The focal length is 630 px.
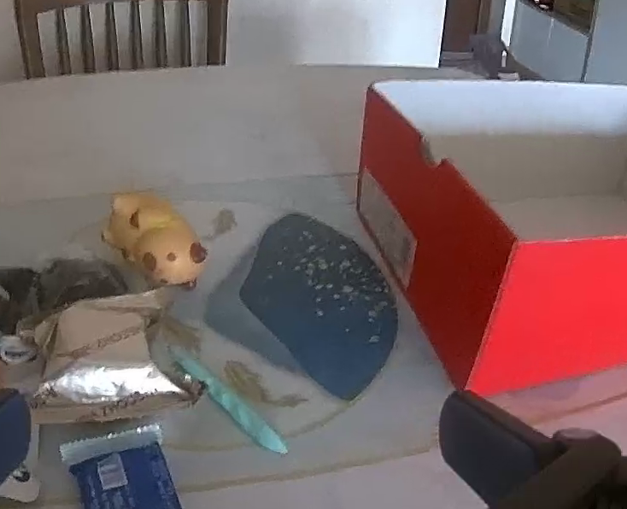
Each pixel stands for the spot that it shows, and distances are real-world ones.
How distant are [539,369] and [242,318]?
0.185m

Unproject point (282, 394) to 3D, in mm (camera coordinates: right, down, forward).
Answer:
(-16, 77, 346)

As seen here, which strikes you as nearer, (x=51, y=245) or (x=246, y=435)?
(x=246, y=435)

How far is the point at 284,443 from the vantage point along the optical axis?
311 millimetres

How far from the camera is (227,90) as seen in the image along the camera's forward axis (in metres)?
0.703

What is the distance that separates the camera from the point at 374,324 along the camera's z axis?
0.403m

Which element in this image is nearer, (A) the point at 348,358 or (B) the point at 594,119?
(A) the point at 348,358

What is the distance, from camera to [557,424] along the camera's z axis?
1.110 ft

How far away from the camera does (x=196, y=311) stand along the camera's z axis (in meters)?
0.398

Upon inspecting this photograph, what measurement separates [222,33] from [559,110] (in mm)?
953

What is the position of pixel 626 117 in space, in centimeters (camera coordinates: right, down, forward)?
(29.0, -12.2, 52.4)

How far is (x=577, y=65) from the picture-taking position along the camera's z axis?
2688mm

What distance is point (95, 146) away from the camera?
22.74 inches

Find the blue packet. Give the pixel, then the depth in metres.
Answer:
[129, 506], 0.261 metres

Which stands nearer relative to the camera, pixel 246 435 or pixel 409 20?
pixel 246 435

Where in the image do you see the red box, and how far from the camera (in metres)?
[577, 254], 0.298 metres

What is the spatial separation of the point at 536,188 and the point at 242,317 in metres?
0.299

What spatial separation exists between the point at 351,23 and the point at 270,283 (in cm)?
117.1

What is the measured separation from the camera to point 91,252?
0.441m
